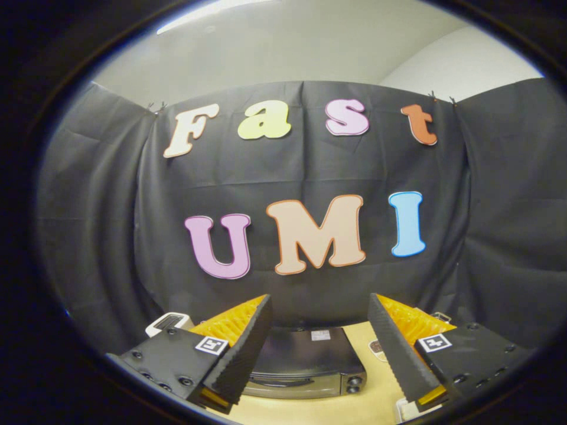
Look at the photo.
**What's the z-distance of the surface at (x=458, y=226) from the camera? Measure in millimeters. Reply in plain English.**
Measured from the camera, the surface at (x=458, y=226) is 661 mm away.

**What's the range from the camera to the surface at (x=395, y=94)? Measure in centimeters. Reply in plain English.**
Looking through the camera, the surface at (x=395, y=94) is about 71.3 cm away.

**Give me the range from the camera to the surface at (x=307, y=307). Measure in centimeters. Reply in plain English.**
The distance from the camera to the surface at (x=307, y=307) is 69.8 cm.

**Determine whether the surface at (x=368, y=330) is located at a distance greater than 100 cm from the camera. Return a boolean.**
False

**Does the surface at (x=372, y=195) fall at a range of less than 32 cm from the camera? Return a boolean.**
False

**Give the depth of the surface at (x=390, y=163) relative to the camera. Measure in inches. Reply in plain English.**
The z-distance from the camera to the surface at (x=390, y=163) is 27.4 in.

